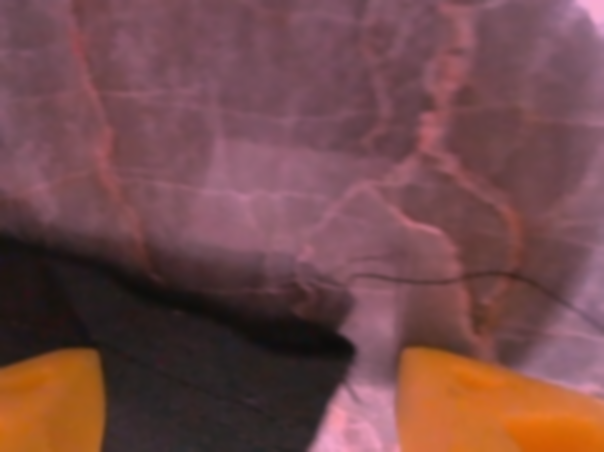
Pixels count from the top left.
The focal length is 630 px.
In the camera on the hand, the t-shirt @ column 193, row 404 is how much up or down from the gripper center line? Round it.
down 1 cm
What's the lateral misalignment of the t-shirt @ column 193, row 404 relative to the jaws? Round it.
left 1 cm
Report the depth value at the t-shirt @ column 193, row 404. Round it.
10 cm
